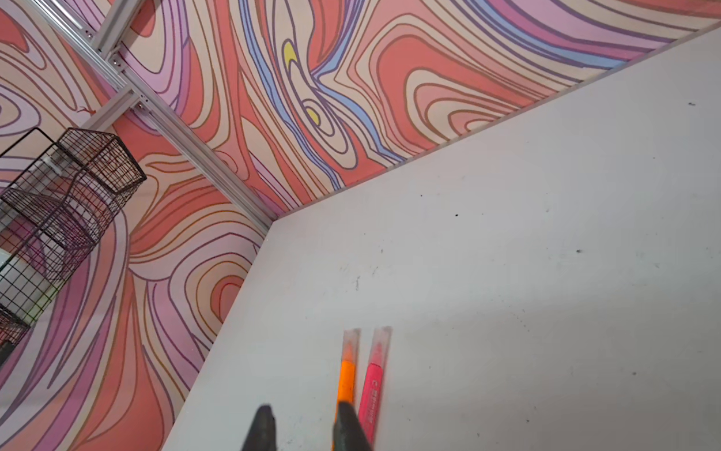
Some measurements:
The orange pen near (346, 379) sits 418 millimetres from the camera.
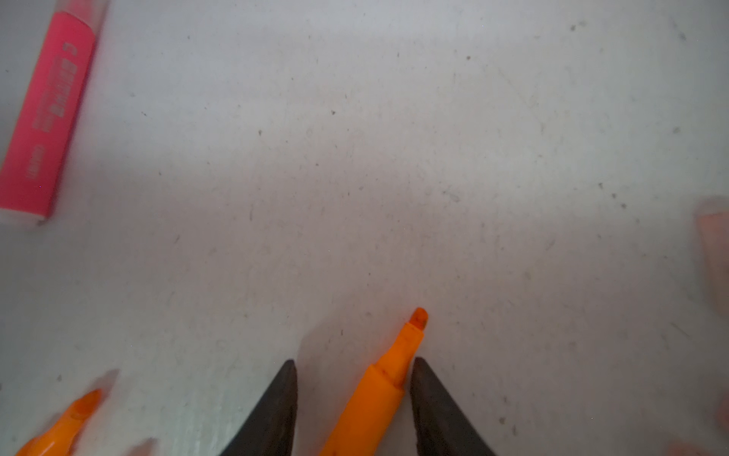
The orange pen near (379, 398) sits 89 millimetres from the camera.
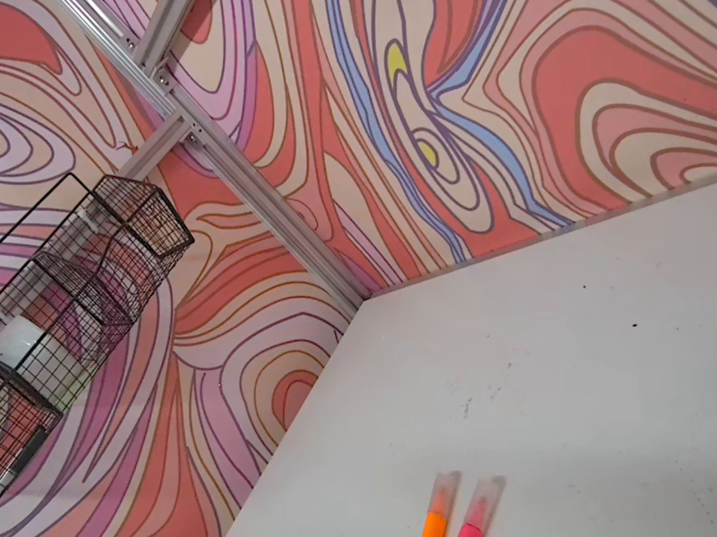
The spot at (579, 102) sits 572 millimetres from the camera.
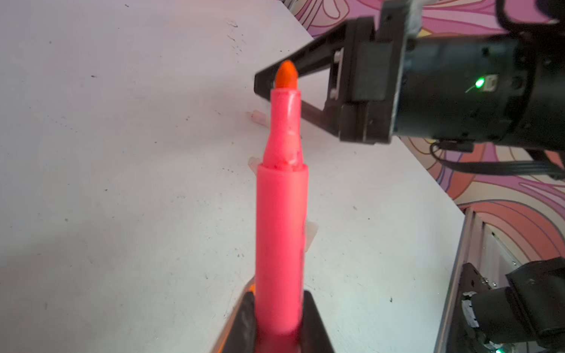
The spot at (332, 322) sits 272 millimetres from the camera.
